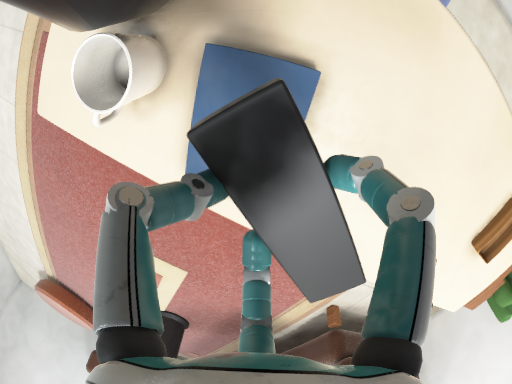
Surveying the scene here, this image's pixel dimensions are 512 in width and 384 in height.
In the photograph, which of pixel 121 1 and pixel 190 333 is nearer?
pixel 121 1

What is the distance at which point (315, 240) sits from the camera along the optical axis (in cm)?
13.4

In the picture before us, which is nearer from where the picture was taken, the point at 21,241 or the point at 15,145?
the point at 15,145

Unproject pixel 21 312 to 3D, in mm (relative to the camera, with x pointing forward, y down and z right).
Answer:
(2181, 2133, -4151)

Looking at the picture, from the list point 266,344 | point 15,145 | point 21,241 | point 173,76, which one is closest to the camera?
point 266,344

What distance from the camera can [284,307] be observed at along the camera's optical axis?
1.60m

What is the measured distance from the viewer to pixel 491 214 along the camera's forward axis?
0.38m

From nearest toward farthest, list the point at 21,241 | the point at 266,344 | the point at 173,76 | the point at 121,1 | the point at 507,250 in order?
the point at 266,344 → the point at 121,1 → the point at 173,76 → the point at 507,250 → the point at 21,241

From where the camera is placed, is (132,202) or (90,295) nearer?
(132,202)

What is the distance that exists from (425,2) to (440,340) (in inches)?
99.35

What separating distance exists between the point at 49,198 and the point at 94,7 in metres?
1.73

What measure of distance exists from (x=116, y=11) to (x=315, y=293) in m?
0.32

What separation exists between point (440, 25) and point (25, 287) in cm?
552.1

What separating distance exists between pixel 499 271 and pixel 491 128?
0.72 metres

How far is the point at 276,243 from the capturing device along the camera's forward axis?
0.441 feet

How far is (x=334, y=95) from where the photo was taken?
297 millimetres

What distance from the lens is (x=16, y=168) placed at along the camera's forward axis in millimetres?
1126

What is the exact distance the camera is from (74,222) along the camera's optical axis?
1.30 metres

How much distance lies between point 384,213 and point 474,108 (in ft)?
1.38

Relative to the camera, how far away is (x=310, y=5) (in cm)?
23.0

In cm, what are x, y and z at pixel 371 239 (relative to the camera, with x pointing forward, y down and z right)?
(43.9, 9.9, 24.2)

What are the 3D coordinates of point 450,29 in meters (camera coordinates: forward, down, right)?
(0.205, -0.252, 0.301)

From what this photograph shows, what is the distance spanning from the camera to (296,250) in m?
0.14
